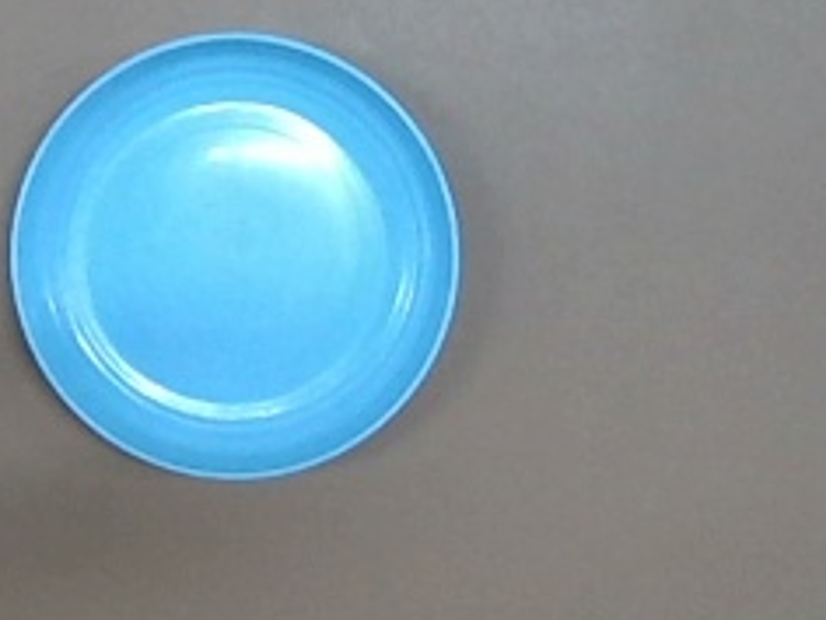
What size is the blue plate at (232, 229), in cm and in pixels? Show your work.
True span ~ 19.6 cm
Edges: (12, 257), (456, 257)
Apparent span = 456 - 12 = 444 px
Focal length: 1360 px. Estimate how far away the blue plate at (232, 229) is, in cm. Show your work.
Distance from the camera = focal length * true span / apparent span = 1360 * 19.6 / 444 = 60.0 cm
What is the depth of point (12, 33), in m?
0.615
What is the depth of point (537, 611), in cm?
62.8
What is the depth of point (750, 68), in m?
0.616
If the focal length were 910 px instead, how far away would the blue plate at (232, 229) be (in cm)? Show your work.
Distance from the camera = focal length * true span / apparent span = 910 * 19.6 / 444 = 40.2 cm
